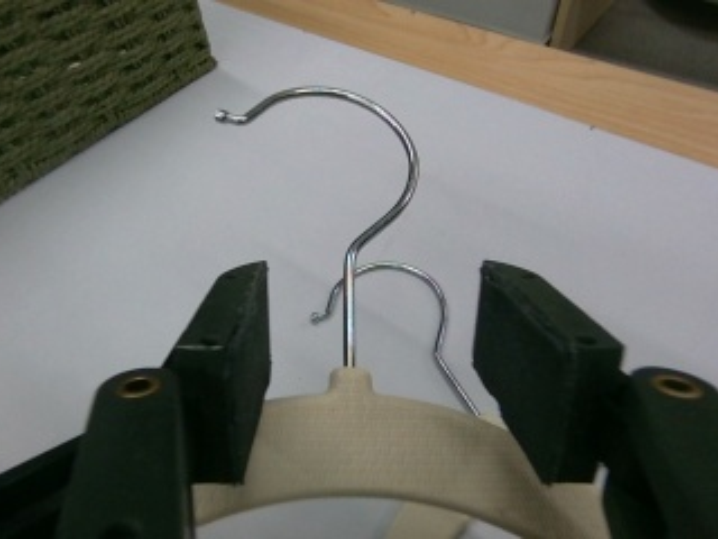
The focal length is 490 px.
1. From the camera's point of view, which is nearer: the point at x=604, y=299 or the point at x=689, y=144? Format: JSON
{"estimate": "point at x=604, y=299"}
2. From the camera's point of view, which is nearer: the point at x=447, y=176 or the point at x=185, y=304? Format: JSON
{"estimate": "point at x=185, y=304"}
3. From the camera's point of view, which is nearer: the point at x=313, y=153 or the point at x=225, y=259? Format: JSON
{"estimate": "point at x=225, y=259"}
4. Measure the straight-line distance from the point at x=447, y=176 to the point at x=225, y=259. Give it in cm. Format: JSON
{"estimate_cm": 11.2}
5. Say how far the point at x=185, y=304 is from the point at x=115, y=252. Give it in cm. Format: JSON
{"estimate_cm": 5.1}
